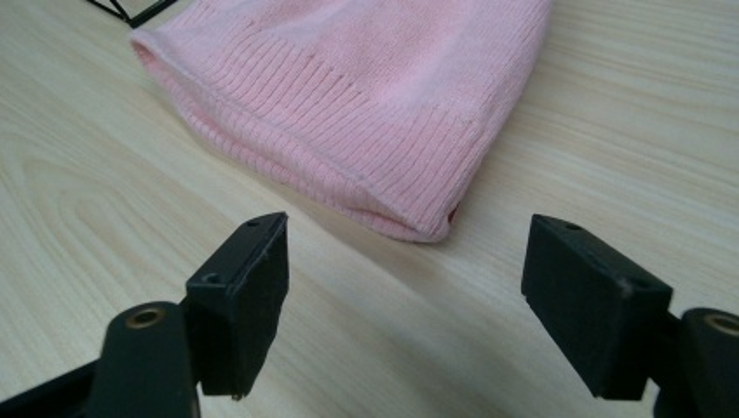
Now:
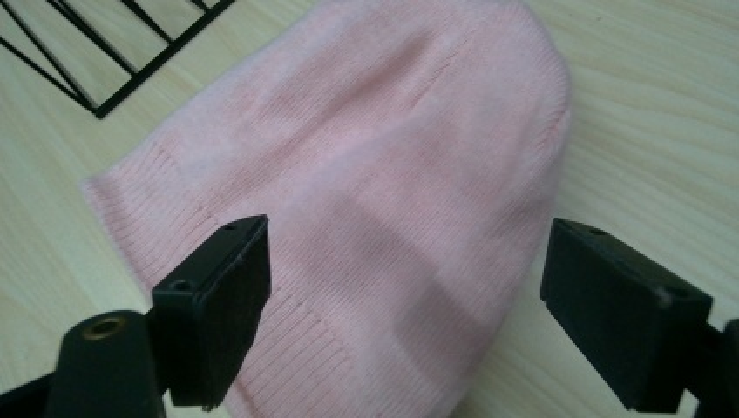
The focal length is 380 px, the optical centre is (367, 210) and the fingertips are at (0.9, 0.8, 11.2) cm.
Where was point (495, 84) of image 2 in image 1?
out of view
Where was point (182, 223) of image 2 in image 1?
[233, 37]
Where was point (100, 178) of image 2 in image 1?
[147, 30]
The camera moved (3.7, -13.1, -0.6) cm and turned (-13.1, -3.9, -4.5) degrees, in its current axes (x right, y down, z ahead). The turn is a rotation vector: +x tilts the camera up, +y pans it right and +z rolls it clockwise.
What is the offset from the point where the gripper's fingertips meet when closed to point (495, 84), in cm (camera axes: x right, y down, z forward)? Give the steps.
Same point in image 1: out of view, so can't triangulate
Estimated depth ≈ 15.1 cm
Right of the camera = (x - centre x) * depth / focal length = (495 - 367) * 15.1 / 380 = 5.1 cm
Down from the camera = (y - centre y) * depth / focal length = (84 - 210) * 15.1 / 380 = -5.0 cm
From the fingertips = (right, down, depth) - fingertips = (5.1, -5.0, 15.1) - (0.9, 0.8, 11.2) = (4.2, -5.8, 3.9) cm
Is that point where the fingertips would close? no
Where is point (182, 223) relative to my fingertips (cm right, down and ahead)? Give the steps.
Same point in image 1: (233, 37)
Lens distortion: small
Corrected for the turn = (233, 37) rotated by (13.1, 3.9, 4.5) degrees = (263, -88)
Parallax in y = -88 - 223 = -311 px
Pixels from centre = -88 - 210 = -298 px
Depth = (focal length * move down - pixels from centre * move ahead) / parallax = (380 * (-13.1) - (-298) * (-0.6)) / (-311) = (-4978 - 178.8) / (-311) = -5156.8 / (-311) = 16.6 cm
Right of the camera = (x - centre x) * depth / focal length = (182 - 367) * 16.6 / 380 = -8.1 cm
Down from the camera = (y - centre y) * depth / focal length = (223 - 210) * 16.6 / 380 = 0.6 cm
From the fingertips = (right, down, depth) - fingertips = (-8.1, 0.6, 16.6) - (0.9, 0.8, 11.2) = (-9.0, -0.2, 5.4) cm
Is that point where the fingertips would close? no
